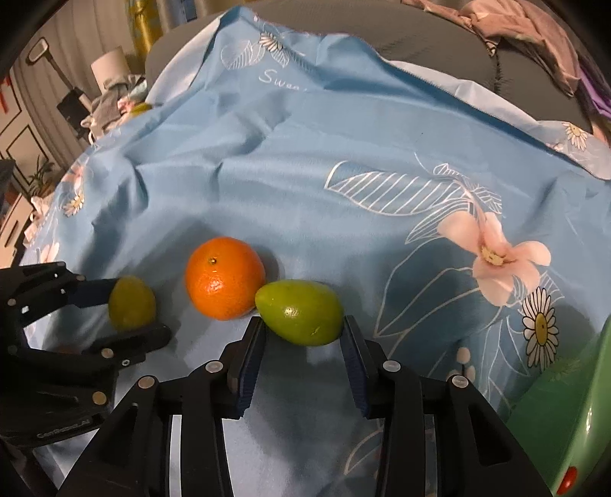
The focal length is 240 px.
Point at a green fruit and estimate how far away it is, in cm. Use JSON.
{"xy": [300, 311], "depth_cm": 10.4}
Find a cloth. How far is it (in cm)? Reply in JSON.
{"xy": [343, 153], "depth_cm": 19.7}
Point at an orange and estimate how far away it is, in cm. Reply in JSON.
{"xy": [224, 278], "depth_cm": 10.9}
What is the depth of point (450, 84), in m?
0.23
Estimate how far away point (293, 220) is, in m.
0.16
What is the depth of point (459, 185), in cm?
13.0
